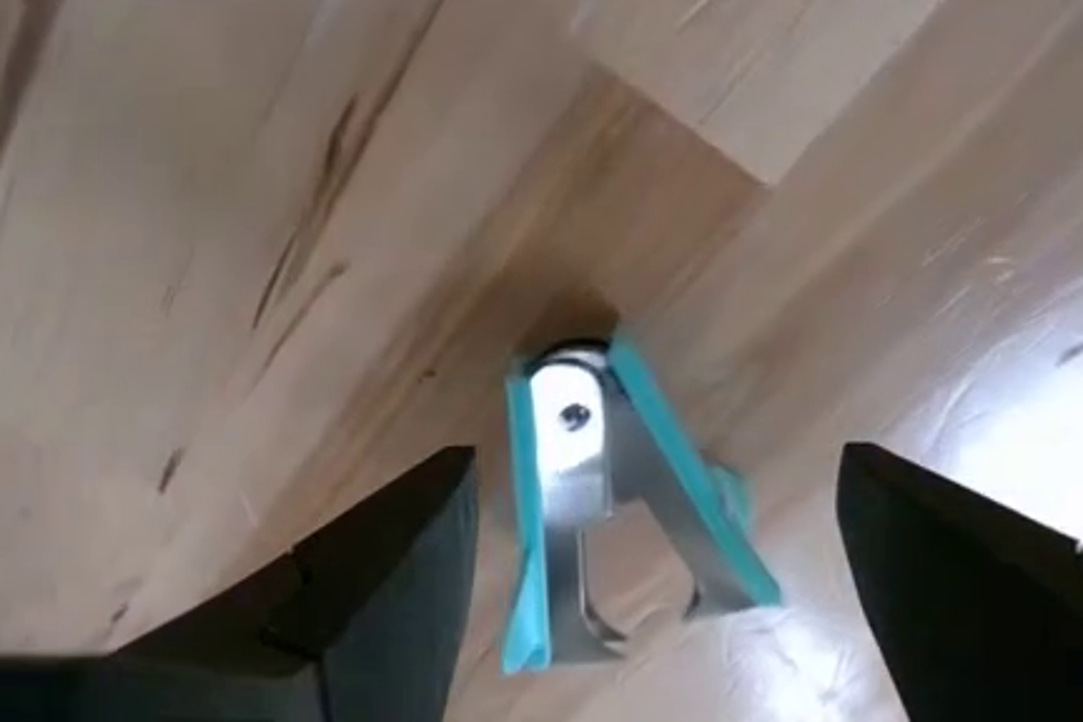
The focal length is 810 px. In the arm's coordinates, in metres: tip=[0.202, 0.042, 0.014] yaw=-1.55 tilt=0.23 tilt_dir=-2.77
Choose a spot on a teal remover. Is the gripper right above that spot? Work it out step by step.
Teal remover: pixel (605, 487)
Spot straight below the gripper: (656, 417)
Offset right in the image ≈ -0.007 m
Offset up in the image ≈ -0.011 m
Image right, in the arm's axes = (cos(yaw), sin(yaw)) = (cos(-1.55), sin(-1.55)) = (0.021, -1.000)
Image up, in the arm's axes = (-sin(yaw), cos(yaw)) = (1.000, 0.021)
Move = offset right × image right + offset up × image up = -0.007 × (0.021, -1.000) + (-0.011) × (1.000, 0.021) = (-0.011, 0.007) m
Goal = tip + move = (0.202, 0.042) + (-0.011, 0.007) = (0.191, 0.049) m
Length of the move = √((-0.011)² + 0.007²) = 0.013 m
Lined up (within 0.02 m)? 0.013 < 0.02, so yes
